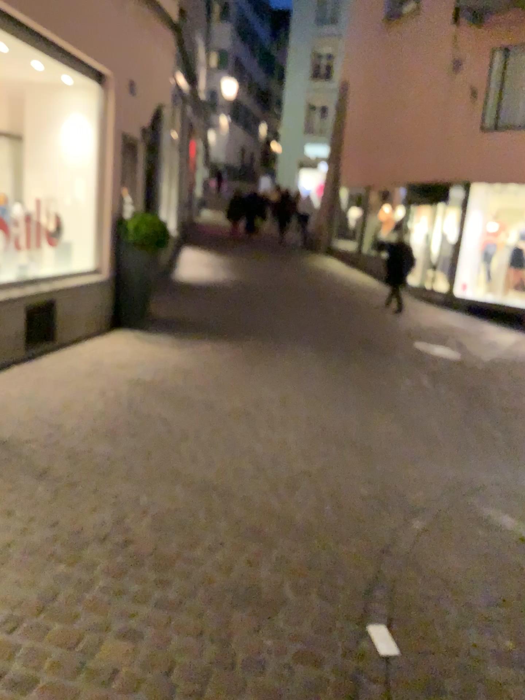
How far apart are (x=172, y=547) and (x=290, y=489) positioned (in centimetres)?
108

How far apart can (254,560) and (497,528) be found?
172 centimetres

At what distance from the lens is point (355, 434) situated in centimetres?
489

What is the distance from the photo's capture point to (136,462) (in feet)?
11.2

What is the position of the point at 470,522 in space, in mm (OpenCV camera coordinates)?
(1253, 1080, 3525)

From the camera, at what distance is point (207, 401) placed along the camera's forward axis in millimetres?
4930

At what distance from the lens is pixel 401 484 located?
402 cm

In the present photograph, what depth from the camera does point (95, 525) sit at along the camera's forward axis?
2607 mm

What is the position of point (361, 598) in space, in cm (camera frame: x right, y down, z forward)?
(41, 106, 243)

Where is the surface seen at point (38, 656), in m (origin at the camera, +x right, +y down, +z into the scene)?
(-0.68, 0.96, 1.79)

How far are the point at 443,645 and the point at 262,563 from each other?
785 mm

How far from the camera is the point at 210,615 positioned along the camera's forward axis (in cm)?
212

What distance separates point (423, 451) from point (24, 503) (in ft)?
10.8

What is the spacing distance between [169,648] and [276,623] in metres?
0.43

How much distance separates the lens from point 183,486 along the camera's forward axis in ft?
10.6

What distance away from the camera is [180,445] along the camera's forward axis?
151 inches

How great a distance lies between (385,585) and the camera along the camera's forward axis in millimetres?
2570
